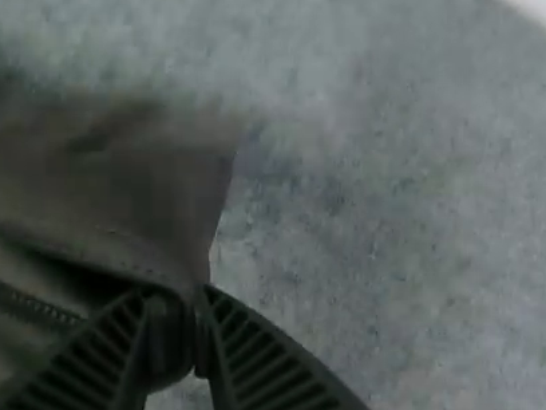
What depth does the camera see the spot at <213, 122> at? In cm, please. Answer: 27.9 cm or so.
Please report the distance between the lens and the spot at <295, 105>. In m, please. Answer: 0.294 m, roughly.
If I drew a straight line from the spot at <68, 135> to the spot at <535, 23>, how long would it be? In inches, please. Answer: About 10.5 in.
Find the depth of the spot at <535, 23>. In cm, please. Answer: Its depth is about 35.1 cm.
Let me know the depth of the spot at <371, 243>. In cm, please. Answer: Around 30.4 cm.
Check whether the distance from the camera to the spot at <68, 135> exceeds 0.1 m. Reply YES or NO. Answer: YES
